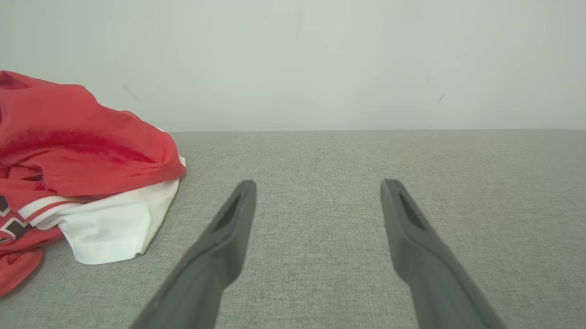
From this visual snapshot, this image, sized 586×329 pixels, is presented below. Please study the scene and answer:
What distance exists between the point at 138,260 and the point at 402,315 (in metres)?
0.20

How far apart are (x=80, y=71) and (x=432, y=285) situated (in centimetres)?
70.6

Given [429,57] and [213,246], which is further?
[429,57]

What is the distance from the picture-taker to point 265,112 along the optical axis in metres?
0.62

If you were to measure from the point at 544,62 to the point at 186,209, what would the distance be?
2.159 feet

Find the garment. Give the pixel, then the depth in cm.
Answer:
[32,154], 27.7 cm

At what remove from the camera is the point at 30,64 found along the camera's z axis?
1.956 feet

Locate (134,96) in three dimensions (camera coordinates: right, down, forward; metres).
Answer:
(-0.300, -0.129, 0.616)

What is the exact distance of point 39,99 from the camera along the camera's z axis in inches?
10.87

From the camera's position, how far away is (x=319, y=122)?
0.62 metres

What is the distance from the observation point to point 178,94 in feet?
2.00

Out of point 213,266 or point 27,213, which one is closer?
point 213,266

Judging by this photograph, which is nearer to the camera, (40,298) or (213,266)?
(213,266)

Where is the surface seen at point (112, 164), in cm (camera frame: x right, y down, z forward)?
(-15.9, 0.0, 28.5)

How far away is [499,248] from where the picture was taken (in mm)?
226

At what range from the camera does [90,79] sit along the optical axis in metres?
0.60

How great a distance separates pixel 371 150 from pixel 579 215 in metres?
0.21

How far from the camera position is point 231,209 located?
0.10 meters
